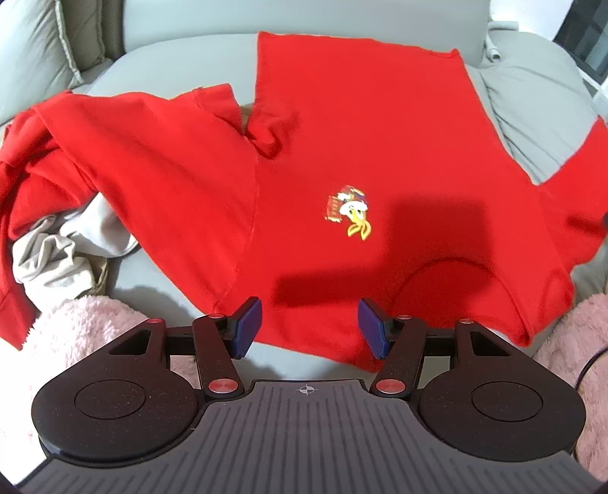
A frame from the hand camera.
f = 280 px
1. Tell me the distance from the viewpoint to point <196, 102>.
24.3 cm
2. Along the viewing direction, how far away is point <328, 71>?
37.0 cm
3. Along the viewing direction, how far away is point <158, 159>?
20.3 cm
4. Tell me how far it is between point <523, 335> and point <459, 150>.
23.3 cm
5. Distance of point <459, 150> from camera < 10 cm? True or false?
False
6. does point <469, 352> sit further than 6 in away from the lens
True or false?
False
